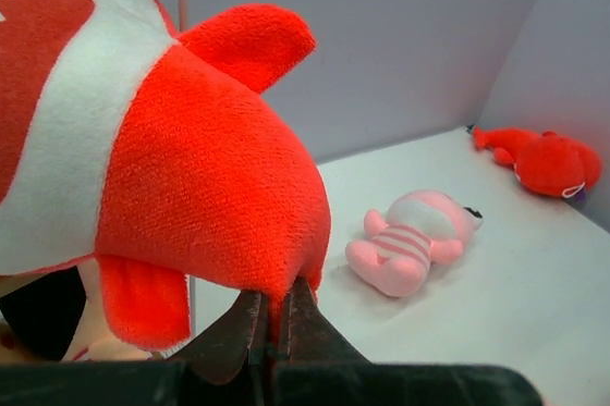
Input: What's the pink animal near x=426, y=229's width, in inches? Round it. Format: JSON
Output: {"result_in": 5}
